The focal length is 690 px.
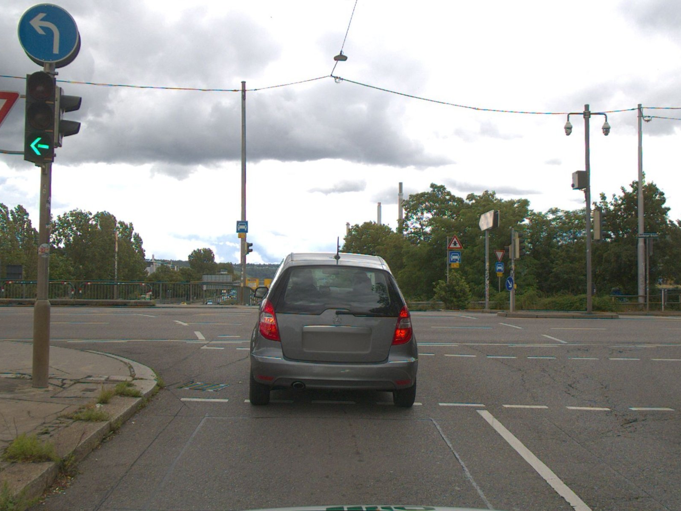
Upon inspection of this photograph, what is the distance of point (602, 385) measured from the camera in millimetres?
8932

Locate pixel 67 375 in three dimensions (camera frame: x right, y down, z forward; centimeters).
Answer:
(-314, 132, 793)

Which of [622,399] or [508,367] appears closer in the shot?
[622,399]

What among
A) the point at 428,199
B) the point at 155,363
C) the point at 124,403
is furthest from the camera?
the point at 428,199

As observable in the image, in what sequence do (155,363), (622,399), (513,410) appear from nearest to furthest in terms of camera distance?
(513,410) < (622,399) < (155,363)

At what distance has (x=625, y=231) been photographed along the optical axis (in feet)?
142

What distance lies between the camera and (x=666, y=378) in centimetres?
953

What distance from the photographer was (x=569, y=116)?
21.5m

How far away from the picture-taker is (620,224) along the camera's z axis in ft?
142

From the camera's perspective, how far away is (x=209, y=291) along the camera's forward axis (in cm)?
3404

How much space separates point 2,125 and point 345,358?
13.7 ft

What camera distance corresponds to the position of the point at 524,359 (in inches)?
443

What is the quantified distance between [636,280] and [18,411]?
40897mm

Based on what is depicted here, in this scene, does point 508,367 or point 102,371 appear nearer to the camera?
point 102,371

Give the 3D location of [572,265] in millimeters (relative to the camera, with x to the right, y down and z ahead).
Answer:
(14389, 593, 42573)

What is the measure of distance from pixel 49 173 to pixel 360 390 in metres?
3.93

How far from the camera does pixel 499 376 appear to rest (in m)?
9.48

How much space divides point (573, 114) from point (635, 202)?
75.6 ft

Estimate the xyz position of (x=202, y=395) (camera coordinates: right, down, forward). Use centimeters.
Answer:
(-154, 149, 772)

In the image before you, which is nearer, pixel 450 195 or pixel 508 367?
pixel 508 367

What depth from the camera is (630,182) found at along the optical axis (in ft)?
138

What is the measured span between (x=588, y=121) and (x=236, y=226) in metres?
19.0

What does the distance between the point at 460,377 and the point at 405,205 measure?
196 feet
